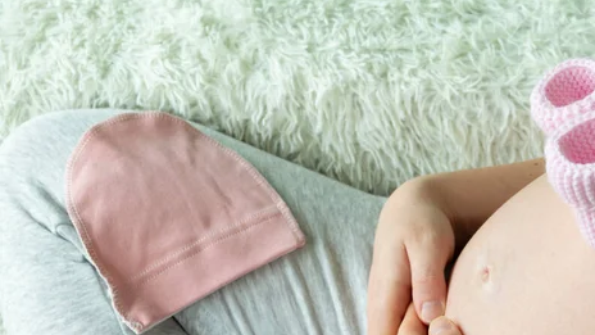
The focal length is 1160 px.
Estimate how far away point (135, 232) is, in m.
0.76
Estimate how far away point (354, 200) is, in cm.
82.6
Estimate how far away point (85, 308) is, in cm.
73.7
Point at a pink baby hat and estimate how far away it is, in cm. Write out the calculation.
Pixel: (169, 213)
Edges: (67, 167), (272, 259)
Size in the image = √((272 − 67)² + (259 − 167)²) = 225 px
Real size ≈ 14.9 cm
Depth = focal length × real size / size in the image = 1160 × 14.9 / 225 = 76.8 cm
